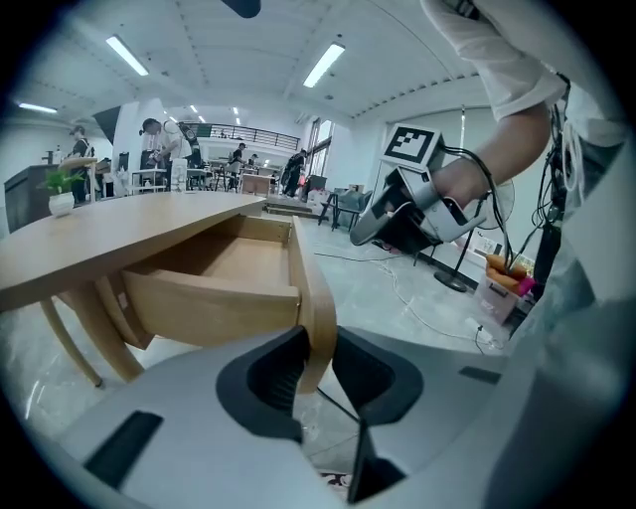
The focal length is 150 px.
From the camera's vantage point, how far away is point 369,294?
0.914m

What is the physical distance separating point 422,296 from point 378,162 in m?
3.083

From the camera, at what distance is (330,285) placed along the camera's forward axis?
930mm

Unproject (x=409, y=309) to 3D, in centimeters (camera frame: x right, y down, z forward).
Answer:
(57.8, 35.5, 82.1)

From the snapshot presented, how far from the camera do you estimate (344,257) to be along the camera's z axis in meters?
1.442

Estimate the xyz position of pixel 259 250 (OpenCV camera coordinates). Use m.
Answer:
(-0.116, -0.006, 0.294)

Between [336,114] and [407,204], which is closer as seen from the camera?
[407,204]

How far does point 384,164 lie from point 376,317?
10.972 feet

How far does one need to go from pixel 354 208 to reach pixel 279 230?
8.996 feet

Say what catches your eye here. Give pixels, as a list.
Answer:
- drawer [310,283]

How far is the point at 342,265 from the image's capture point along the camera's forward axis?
1257 mm

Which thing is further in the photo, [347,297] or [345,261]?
[345,261]

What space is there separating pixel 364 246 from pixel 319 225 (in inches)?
42.37

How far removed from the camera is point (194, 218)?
0.162 meters

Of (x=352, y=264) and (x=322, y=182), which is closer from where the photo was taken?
(x=352, y=264)

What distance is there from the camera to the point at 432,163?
0.140 m

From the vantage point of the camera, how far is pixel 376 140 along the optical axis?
271.6cm

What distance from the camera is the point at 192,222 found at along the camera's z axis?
143mm
